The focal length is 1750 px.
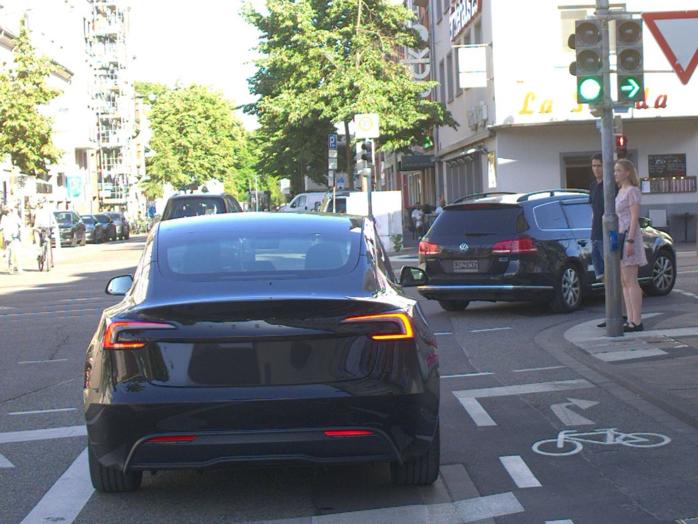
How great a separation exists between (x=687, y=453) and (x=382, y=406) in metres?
2.50

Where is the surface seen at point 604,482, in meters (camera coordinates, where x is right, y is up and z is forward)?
(1.35, -1.16, 9.27)

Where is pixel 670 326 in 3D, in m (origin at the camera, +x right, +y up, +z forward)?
(3.35, -0.67, 18.26)

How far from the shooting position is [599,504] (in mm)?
8618

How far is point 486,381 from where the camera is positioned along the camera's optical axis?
14.1 metres

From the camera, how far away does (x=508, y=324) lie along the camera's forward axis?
64.8ft

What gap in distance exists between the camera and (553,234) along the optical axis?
20.5 metres

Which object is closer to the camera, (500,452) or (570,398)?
(500,452)

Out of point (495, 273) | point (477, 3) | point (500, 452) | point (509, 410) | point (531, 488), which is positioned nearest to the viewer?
point (531, 488)

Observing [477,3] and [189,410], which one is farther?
[477,3]

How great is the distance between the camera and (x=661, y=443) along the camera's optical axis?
10.4 m

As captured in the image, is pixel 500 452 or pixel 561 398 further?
pixel 561 398

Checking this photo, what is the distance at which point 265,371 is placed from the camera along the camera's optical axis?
324 inches

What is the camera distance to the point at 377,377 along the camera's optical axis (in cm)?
830

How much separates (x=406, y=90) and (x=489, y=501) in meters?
40.5

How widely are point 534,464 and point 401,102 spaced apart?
3921 cm

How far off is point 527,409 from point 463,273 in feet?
27.4

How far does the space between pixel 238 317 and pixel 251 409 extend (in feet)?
1.46

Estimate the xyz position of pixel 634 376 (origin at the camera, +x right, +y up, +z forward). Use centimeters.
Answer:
(225, -89, 1376)

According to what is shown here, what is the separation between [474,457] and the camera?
1030cm

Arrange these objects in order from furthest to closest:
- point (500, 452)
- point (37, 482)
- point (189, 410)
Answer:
point (500, 452)
point (37, 482)
point (189, 410)

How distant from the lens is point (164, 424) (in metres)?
8.13

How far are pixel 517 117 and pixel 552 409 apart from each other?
3458 centimetres
